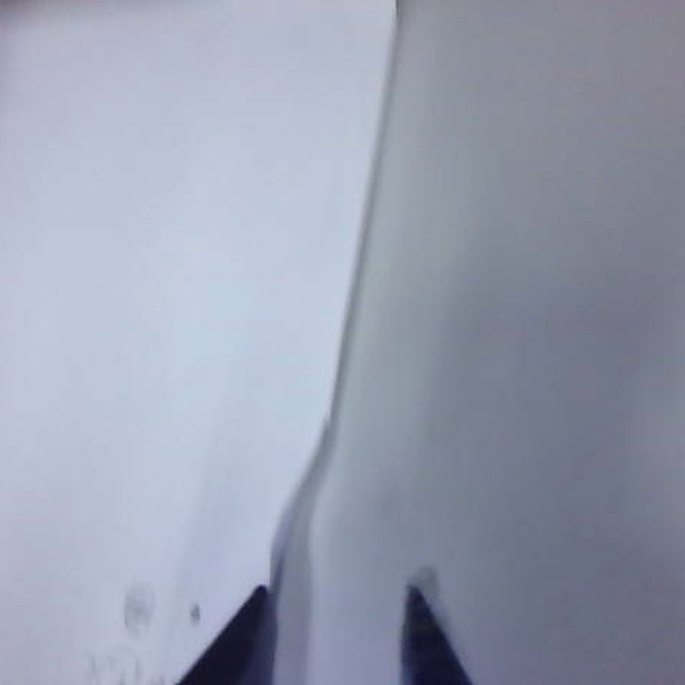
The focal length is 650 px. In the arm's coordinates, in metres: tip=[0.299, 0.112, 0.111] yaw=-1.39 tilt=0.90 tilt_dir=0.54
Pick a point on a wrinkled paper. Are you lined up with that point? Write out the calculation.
Wrinkled paper: at (149, 316)
Where the gripper would land if lowered vertically: (502, 565)
Error right in the picture: about -0.128 m
Error up in the picture: about 0.081 m
Picture right, in the arm's axes = (cos(yaw), sin(yaw)) = (cos(-1.39), sin(-1.39)) = (0.180, -0.984)
Picture up, in the arm's axes = (-sin(yaw), cos(yaw)) = (0.984, 0.180)
Move = error right * picture right + error up * picture up = -0.128 * (0.180, -0.984) + 0.081 * (0.984, 0.180) = (0.057, 0.141) m
New position = tip + move = (0.299, 0.112) + (0.057, 0.141) = (0.356, 0.253) m
Distance to move = sqrt(0.057^2 + 0.141^2) = 0.152 m
Lined up (within 0.02 m)? 0.152 >= 0.02, so no
